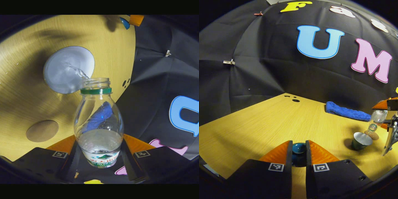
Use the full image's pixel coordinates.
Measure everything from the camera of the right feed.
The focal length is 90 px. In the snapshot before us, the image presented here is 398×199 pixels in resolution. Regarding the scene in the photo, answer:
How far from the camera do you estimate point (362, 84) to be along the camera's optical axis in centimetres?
51.7

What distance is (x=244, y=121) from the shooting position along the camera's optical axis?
0.831 ft

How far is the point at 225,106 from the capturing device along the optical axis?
0.493 m

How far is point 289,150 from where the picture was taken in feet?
0.328

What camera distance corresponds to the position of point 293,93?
733 millimetres

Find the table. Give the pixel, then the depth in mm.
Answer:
(275,124), 291 mm

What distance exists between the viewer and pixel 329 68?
55.2cm

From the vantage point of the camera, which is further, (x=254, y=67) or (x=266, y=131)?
(x=254, y=67)

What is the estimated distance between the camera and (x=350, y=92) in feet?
1.895

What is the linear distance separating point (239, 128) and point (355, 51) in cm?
79.7

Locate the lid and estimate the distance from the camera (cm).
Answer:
(298, 149), 11.4 cm

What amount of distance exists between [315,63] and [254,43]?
551mm

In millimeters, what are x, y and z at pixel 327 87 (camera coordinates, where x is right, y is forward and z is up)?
(213, 622, 99)

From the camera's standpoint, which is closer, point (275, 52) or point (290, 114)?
point (290, 114)

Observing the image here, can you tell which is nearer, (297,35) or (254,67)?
(297,35)

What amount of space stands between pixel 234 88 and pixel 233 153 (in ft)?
1.998

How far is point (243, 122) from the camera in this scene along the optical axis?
0.244m

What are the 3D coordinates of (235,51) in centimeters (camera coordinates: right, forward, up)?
(-48.0, 44.3, 42.5)

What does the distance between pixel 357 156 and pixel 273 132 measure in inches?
11.26
